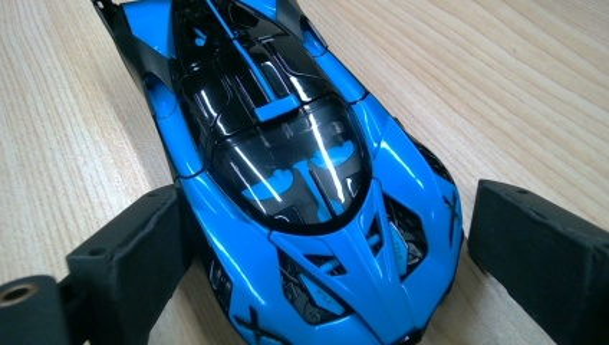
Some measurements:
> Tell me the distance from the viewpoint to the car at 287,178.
7.4 centimeters
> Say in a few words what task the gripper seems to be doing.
Picking up a toy
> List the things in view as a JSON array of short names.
["blue and black toy car", "black gripper fingers", "light wood-grain surface"]
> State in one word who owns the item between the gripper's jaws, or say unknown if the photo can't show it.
Unknown
